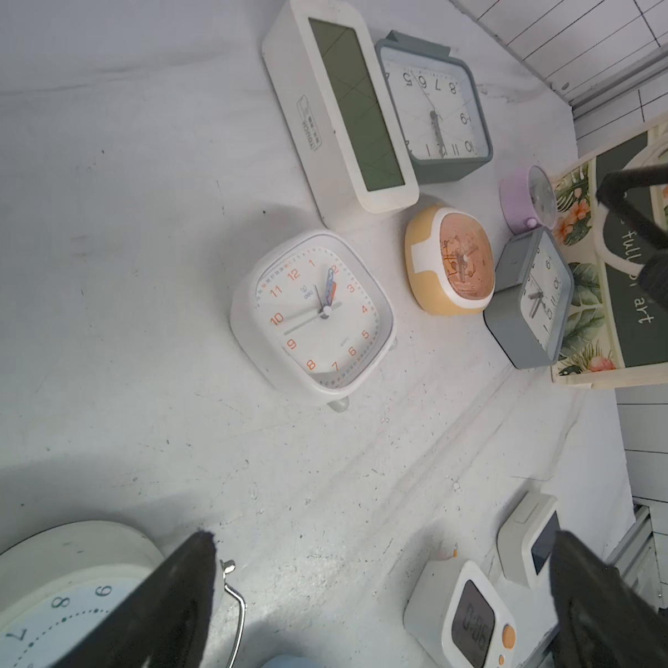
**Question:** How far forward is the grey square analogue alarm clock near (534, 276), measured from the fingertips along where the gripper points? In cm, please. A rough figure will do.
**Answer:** 34 cm.

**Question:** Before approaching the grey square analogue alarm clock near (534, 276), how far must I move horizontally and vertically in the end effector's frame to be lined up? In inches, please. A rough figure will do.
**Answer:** 7 in to the right, then 2 in down.

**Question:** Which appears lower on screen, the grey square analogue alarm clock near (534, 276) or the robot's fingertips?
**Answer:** The robot's fingertips.

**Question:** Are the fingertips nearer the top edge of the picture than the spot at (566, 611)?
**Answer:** Yes.

